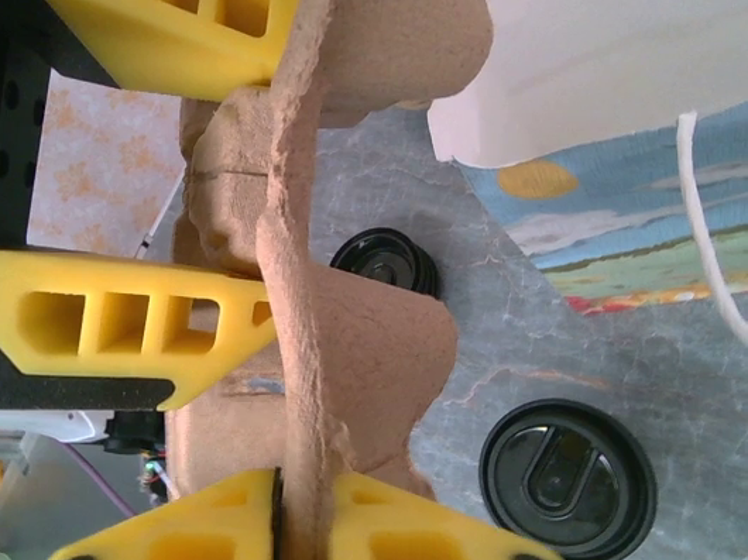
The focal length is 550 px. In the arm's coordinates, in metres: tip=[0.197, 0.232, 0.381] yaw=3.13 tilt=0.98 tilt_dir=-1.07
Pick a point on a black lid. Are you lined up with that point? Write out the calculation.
Black lid: at (565, 473)
Where the gripper would land if lowered straight down: (591, 488)
Offset right in the image ~ -0.011 m
Offset up in the image ~ 0.008 m
Image right, in the arm's axes = (cos(yaw), sin(yaw)) = (cos(3.13), sin(3.13)) = (-1.000, 0.012)
Image up, in the arm's axes = (-sin(yaw), cos(yaw)) = (-0.012, -1.000)
Move = offset right * image right + offset up * image up = -0.011 * (-1.000, 0.012) + 0.008 * (-0.012, -1.000) = (0.011, -0.008) m
Goal = tip + move = (0.197, 0.232) + (0.011, -0.008) = (0.208, 0.224) m
Length of the move = sqrt(0.011**2 + (-0.008)**2) = 0.014 m
Lined up (within 0.02 m)? 0.014 < 0.02, so yes
